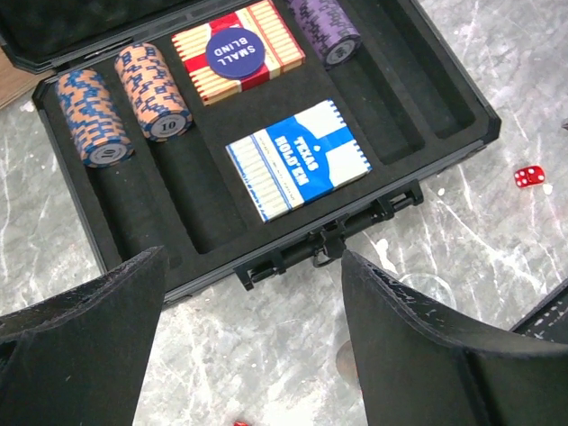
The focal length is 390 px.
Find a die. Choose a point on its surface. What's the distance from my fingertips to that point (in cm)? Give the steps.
Where the fingertips would meet: at (253, 258), depth ≈ 14.9 cm
Die: at (528, 176), depth ≈ 37.0 cm
Forward = object depth - fingertip depth = 37.0 - 14.9 = 22.1 cm
Right of the fingertips ≈ 25.6 cm
Down from the fingertips ≈ -5.2 cm
Distance = sqrt(forward^2 + right^2 + down^2) = sqrt(22.1^2 + 25.6^2 + (-5.2)^2) = 34.2 cm
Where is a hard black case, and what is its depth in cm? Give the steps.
Location: (167, 200)
Opposite edges: (55, 149), (482, 149)
Size in the image = 482 - 55 = 427 px
Actual size ≈ 33.8 cm
Depth = focal length * actual size / size in the image = 390 * 33.8 / 427 = 30.9 cm
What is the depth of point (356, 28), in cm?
32.9
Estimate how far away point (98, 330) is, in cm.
8.9
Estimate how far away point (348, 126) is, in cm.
30.7
